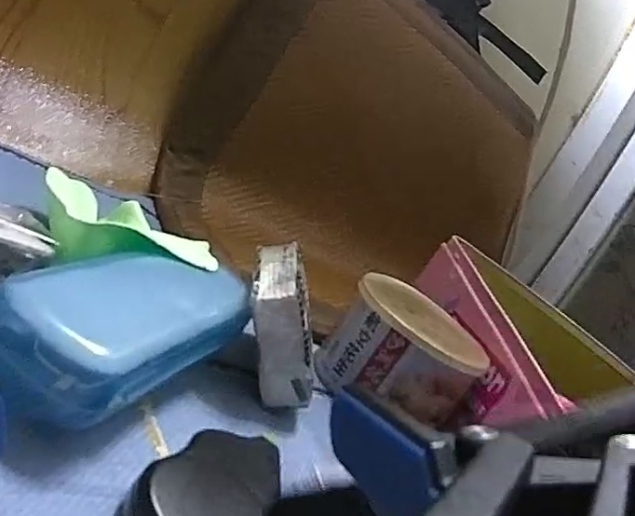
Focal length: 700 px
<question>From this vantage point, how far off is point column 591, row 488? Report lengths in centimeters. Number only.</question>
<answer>8.9</answer>
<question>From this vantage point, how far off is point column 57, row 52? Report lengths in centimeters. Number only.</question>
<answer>42.0</answer>
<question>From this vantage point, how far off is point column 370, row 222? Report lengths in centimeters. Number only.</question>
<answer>56.9</answer>
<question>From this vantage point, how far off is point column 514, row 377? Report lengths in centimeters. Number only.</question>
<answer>34.7</answer>
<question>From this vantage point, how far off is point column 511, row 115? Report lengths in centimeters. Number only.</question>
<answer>62.4</answer>
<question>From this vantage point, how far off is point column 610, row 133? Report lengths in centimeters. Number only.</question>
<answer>73.2</answer>
